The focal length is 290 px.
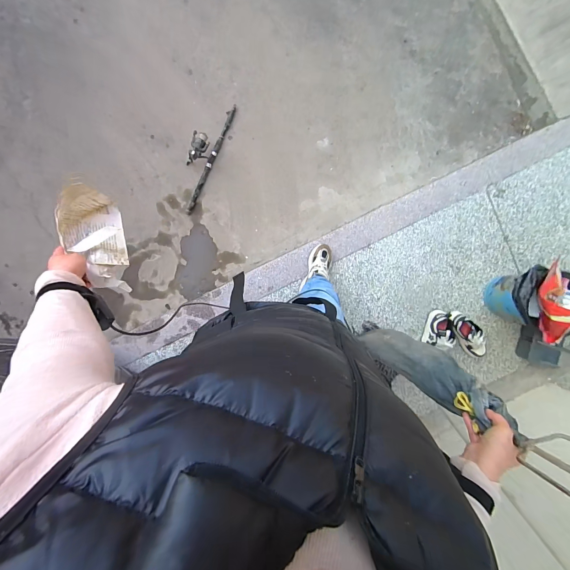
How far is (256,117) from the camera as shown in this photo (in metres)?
1.382

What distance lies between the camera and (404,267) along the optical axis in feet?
4.285

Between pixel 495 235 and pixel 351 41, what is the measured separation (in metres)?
1.105

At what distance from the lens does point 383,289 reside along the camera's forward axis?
51.96 inches

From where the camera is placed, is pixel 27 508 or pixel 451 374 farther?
pixel 451 374

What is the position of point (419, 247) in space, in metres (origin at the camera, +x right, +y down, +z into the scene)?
(0.604, -0.167, 1.299)

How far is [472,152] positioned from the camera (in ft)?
4.515

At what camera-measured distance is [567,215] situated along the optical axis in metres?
1.296

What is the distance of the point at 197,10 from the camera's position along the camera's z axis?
4.310ft

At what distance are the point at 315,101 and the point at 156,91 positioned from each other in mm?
759

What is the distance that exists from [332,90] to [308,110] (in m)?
0.140

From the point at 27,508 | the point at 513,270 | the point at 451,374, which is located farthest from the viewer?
the point at 513,270

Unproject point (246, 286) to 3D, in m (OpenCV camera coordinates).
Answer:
(-0.174, 0.007, 1.304)

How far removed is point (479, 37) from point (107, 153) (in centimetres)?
182.2

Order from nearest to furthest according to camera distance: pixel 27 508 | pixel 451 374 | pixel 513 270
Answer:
1. pixel 27 508
2. pixel 451 374
3. pixel 513 270

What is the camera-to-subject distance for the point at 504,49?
131.9cm

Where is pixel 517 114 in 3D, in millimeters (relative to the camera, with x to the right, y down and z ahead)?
(1086, -796, 1358)

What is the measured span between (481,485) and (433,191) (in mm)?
1172

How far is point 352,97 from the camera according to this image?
4.490ft

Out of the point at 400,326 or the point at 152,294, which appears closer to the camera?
the point at 400,326

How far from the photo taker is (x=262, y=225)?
141.9 centimetres

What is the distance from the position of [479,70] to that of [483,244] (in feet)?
2.650

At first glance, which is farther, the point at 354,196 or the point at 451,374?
the point at 354,196
